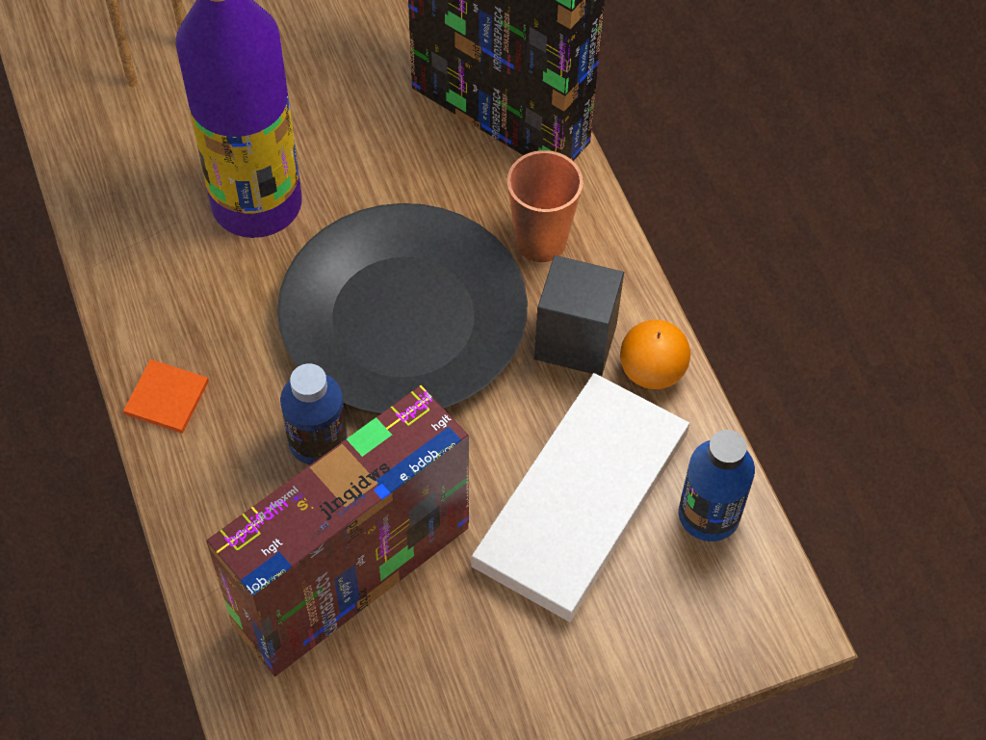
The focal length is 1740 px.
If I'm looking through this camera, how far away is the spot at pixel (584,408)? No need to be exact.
1.5 meters
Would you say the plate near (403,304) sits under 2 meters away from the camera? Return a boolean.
true
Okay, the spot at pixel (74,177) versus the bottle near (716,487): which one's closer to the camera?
the bottle near (716,487)
